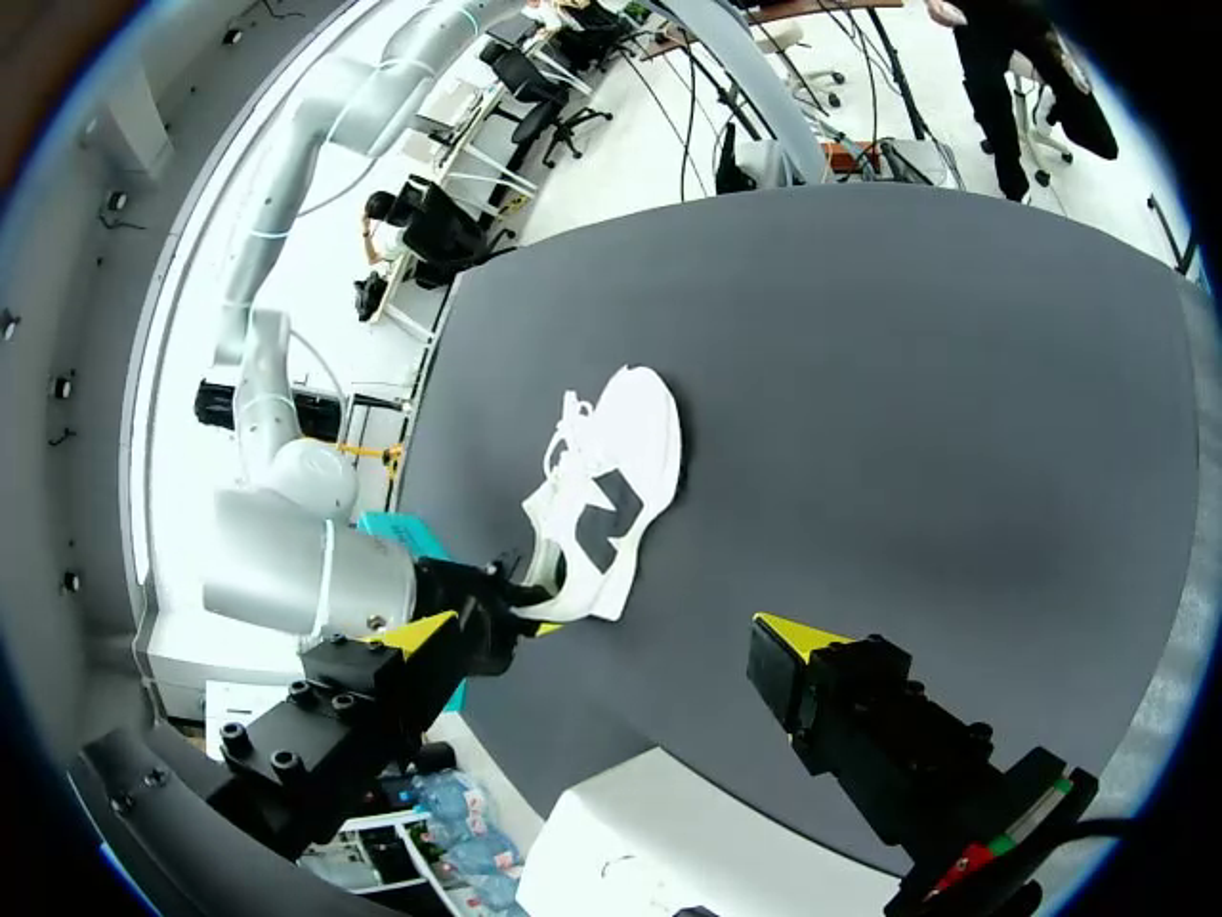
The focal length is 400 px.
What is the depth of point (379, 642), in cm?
7.7
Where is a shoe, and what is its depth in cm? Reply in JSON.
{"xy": [613, 459], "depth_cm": 48.5}
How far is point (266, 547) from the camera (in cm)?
20.9
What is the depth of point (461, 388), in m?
0.87
